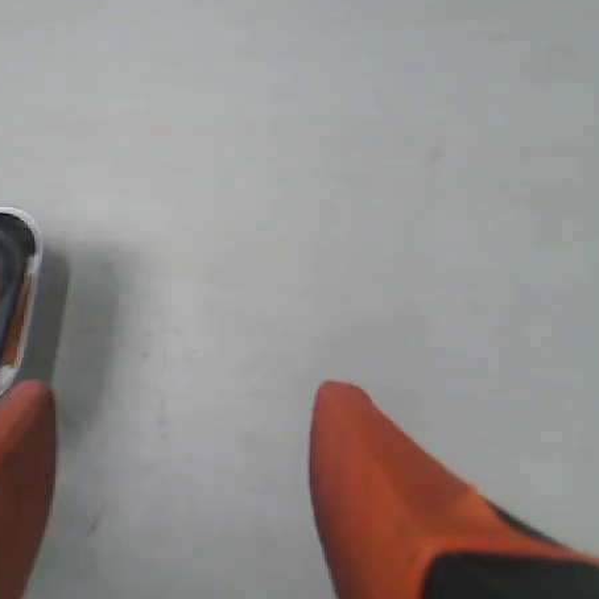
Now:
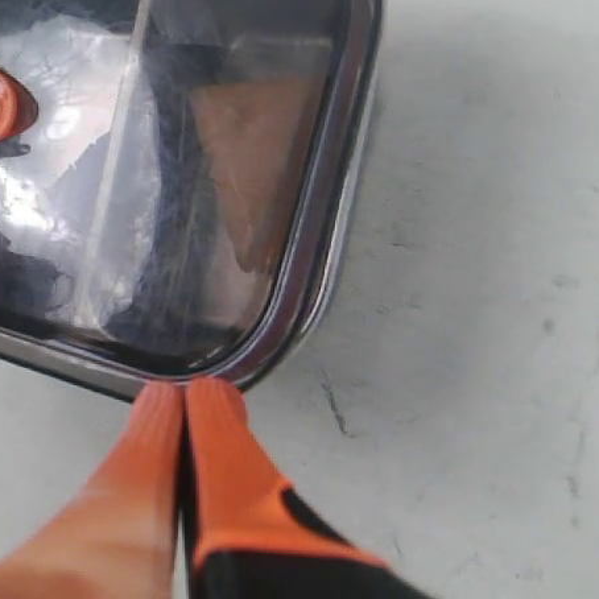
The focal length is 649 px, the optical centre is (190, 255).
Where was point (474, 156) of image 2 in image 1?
[103, 291]
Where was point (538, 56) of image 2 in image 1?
[124, 247]
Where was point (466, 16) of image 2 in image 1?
[96, 233]
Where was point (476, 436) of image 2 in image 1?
[112, 415]
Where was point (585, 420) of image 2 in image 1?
[152, 396]
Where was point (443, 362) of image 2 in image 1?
[97, 385]
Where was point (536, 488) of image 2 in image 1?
[136, 431]
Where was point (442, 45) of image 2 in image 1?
[88, 246]
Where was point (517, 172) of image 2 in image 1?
[120, 296]
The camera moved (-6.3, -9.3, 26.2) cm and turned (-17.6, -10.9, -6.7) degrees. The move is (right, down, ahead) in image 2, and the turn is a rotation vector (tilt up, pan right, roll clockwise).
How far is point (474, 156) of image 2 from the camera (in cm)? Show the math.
In image 1: (103, 291)
Lens distortion: small
With the camera's turn undone = (103, 291) rotated by (17.6, 10.9, 6.7) degrees = (235, 85)
Disparity in x = 235 - 474 = -239 px
Pixels from centre = 235 - 190 = 45 px
Depth = (focal length * move right - pixels from centre * move ahead) / disparity = (649 * (-6.3) - 45 * 26.2) / (-239) = (-4088.7 - 1179) / (-239) = -5267.7 / (-239) = 22.0 cm
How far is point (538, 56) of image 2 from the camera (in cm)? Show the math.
In image 1: (124, 247)
Lens distortion: small
With the camera's turn undone = (124, 247) rotated by (17.6, 10.9, 6.7) degrees = (262, 39)
Disparity in x = 262 - 538 = -276 px
Pixels from centre = 262 - 190 = 72 px
Depth = (focal length * move right - pixels from centre * move ahead) / disparity = (649 * (-6.3) - 72 * 26.2) / (-276) = (-4088.7 - 1886.4) / (-276) = -5975.1 / (-276) = 21.6 cm
